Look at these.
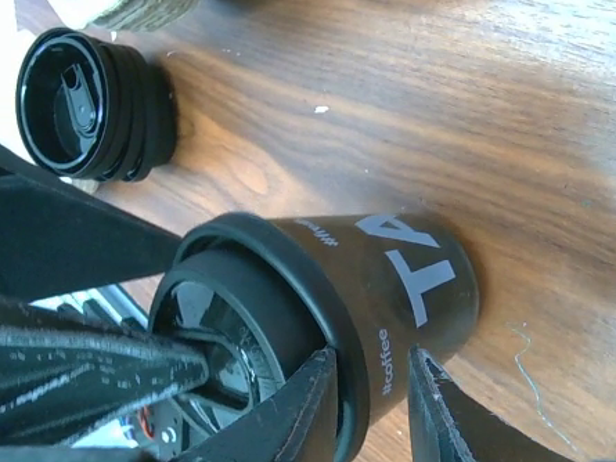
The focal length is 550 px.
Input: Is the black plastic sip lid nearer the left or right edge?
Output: left
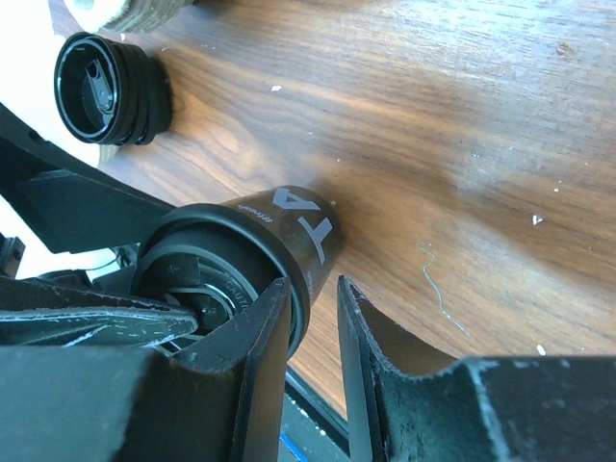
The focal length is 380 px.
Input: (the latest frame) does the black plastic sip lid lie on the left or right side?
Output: left
